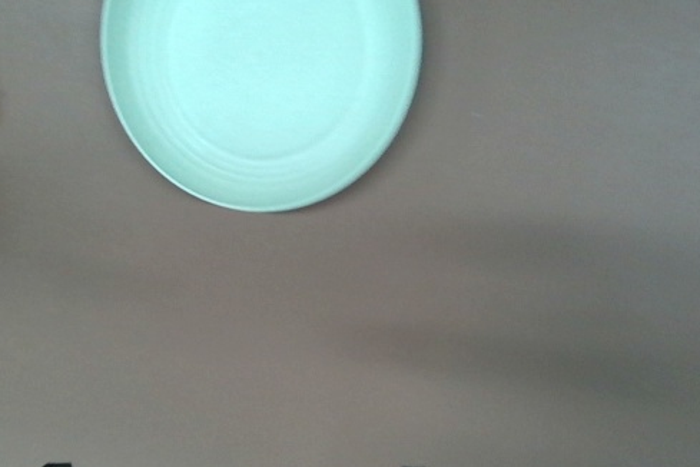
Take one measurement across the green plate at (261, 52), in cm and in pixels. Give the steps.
Real span ~ 22.5 cm
Opposite edges: (103, 71), (417, 71)
Apparent span = 417 - 103 = 314 px
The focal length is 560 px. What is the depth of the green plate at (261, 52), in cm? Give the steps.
Depth = focal length * real span / apparent span = 560 * 22.5 / 314 = 40.1 cm
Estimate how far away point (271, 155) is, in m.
0.427
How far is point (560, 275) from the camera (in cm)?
42.5
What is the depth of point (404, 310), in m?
0.452
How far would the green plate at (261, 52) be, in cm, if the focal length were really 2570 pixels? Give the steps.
Depth = focal length * real span / apparent span = 2570 * 22.5 / 314 = 184.2 cm
